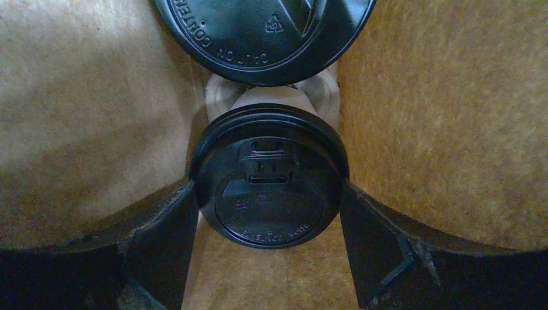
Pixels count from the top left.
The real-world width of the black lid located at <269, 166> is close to 7.7 centimeters.
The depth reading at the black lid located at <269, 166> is 13.6 centimeters.
